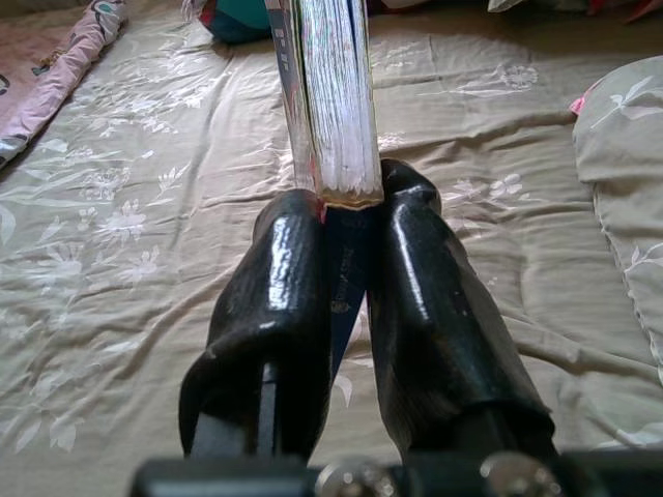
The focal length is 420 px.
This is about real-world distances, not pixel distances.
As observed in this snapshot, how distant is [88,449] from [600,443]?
1.523 feet

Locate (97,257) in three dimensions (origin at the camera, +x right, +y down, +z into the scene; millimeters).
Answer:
(-322, 16, 574)

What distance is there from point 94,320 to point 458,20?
0.85m

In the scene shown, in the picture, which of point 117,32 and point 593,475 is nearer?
point 593,475

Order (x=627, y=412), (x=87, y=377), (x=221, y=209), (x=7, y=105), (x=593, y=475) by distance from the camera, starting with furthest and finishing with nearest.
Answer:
(x=7, y=105)
(x=221, y=209)
(x=87, y=377)
(x=627, y=412)
(x=593, y=475)

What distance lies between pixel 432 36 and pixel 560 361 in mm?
681

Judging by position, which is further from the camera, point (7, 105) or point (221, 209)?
point (7, 105)

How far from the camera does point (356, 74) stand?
0.08 m

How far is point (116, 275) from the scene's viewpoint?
1.791 feet

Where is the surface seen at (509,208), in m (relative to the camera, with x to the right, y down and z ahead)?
(0.231, -0.047, 0.522)

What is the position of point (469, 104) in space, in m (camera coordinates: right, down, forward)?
(0.231, -0.231, 0.666)

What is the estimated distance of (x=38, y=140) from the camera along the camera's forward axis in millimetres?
799

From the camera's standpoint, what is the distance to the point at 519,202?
52.5 centimetres

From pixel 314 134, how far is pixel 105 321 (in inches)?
19.92

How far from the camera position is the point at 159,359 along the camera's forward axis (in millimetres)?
453

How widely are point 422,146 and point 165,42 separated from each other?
0.75 meters

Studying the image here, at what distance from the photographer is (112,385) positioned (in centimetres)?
44.1

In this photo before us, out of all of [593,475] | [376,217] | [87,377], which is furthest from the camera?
[87,377]

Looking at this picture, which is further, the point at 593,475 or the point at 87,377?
the point at 87,377

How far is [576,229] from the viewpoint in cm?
48.1

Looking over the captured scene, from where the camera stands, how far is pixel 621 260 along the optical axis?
1.351ft

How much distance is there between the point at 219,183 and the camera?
638 mm

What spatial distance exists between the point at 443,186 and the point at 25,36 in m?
1.19
